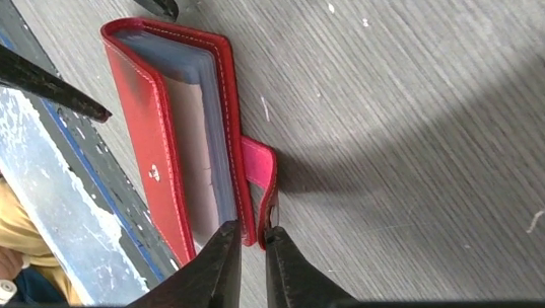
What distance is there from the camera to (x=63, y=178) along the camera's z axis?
446 millimetres

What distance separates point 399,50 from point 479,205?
0.05 meters

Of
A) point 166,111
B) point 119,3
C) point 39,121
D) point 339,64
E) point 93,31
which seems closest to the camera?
point 339,64

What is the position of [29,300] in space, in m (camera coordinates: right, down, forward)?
(-0.563, 0.340, 0.977)

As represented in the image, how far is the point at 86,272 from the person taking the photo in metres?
0.59

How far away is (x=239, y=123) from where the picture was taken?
0.588 feet

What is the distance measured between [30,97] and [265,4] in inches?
12.94

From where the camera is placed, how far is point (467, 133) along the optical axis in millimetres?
113

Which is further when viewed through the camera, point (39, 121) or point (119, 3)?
point (39, 121)

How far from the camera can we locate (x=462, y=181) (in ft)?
0.39

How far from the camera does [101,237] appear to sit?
0.43m

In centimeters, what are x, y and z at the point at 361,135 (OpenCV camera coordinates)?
(2.8, -0.6, 13.8)

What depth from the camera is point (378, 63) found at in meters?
0.12

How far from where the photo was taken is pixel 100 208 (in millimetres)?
383

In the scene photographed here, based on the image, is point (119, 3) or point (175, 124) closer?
point (175, 124)

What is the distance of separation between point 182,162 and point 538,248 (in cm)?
12.2

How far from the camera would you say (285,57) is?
0.15 metres

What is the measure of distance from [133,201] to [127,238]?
0.06 metres

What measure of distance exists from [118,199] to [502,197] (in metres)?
0.30

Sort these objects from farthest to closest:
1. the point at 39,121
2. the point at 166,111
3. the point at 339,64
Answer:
the point at 39,121 → the point at 166,111 → the point at 339,64

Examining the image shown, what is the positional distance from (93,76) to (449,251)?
0.764 feet

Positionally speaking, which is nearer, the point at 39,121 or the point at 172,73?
the point at 172,73

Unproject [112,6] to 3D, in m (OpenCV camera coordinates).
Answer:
(-0.080, -0.073, 0.219)
